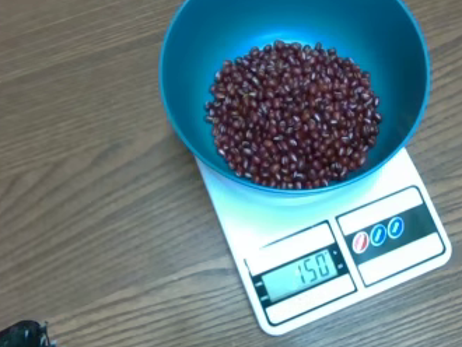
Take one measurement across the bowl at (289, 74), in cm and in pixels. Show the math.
Physical size ~ 16.7 cm
Edges: (160, 74), (430, 74)
Size in pixels = 430 - 160 = 270 px
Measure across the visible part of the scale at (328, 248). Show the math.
Physical size ~ 15.1 cm
Edges: (232, 251), (418, 174)
Size in pixels = sqrt((418 - 232)**2 + (251 - 174)**2) = 201 px
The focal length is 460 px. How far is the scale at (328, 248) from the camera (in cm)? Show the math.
Depth = focal length * physical size / size in pixels = 460 * 15.1 / 201 = 34.6 cm
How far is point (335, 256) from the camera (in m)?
0.331
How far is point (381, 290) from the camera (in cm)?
32.9
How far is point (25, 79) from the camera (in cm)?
39.4
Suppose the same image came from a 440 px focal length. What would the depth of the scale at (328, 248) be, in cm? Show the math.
Depth = focal length * physical size / size in pixels = 440 * 15.1 / 201 = 33.1 cm
